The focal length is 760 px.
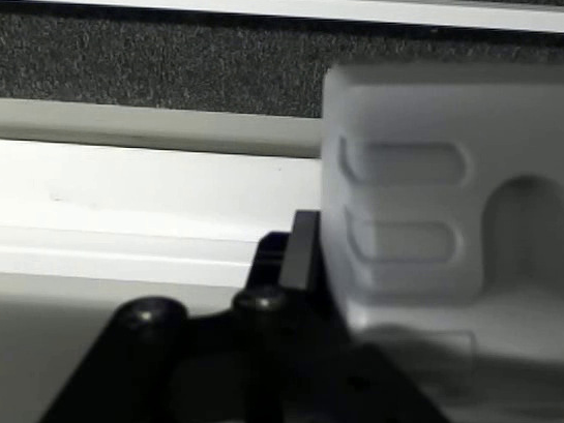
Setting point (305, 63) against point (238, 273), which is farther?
point (305, 63)

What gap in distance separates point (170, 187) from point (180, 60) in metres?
0.702

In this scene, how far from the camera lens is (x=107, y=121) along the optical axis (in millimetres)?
1169

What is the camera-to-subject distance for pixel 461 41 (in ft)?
3.620

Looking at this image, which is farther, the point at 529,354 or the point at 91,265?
the point at 91,265

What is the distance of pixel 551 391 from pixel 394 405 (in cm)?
4.4

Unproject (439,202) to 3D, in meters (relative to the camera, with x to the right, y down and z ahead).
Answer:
(0.027, -0.002, 0.130)

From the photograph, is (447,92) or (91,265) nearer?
(447,92)

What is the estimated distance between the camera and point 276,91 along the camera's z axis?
3.837 feet

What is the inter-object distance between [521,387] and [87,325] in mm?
762

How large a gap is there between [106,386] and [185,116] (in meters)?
1.096

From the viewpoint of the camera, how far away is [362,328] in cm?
12.9

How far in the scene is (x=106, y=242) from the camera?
507 millimetres

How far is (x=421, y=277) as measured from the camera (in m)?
0.128

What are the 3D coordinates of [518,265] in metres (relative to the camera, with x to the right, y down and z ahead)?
(0.042, 0.010, 0.134)

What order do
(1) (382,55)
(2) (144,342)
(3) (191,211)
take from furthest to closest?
(1) (382,55)
(3) (191,211)
(2) (144,342)

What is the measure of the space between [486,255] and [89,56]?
3.611 feet

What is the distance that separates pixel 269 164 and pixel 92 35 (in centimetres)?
74.9

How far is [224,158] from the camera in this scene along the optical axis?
474 mm

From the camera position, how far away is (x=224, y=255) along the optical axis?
1.682ft

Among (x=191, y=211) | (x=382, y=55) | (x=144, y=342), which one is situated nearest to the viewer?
(x=144, y=342)

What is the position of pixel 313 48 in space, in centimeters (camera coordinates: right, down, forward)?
(4.6, -24.1, 111.9)

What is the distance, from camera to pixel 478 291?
12.9 cm
